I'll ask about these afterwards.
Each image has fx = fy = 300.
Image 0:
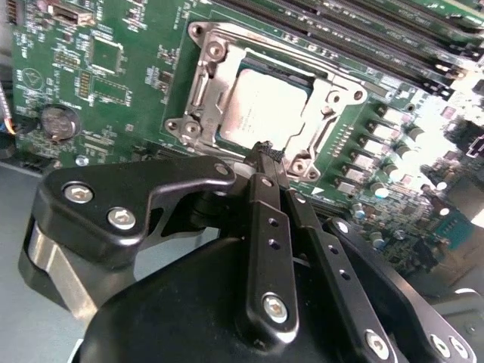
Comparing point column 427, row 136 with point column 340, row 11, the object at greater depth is point column 427, row 136.
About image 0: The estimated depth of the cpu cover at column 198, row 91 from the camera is 17 cm.
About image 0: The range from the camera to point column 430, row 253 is 21 cm.
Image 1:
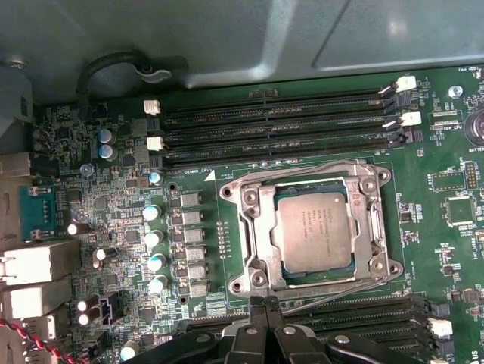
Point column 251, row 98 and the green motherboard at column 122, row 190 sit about 9 cm from each other.
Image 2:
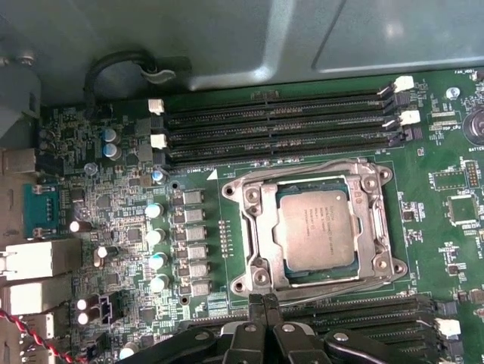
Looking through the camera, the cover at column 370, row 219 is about 17 cm away.
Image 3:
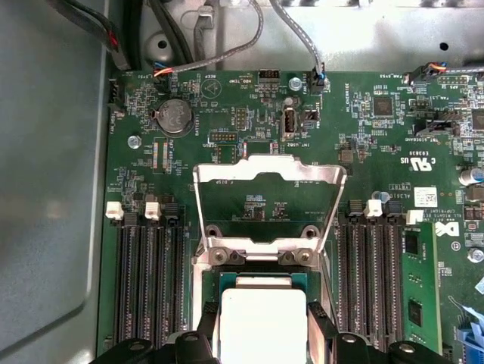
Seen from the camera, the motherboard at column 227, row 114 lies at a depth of 18 cm.
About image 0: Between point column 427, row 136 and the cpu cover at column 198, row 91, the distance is 13 cm.
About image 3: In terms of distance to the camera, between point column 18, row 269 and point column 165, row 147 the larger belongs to point column 165, row 147.
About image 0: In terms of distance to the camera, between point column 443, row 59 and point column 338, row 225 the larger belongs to point column 443, row 59.
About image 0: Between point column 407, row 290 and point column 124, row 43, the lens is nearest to point column 407, row 290.
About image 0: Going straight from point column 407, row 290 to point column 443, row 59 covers 12 cm.
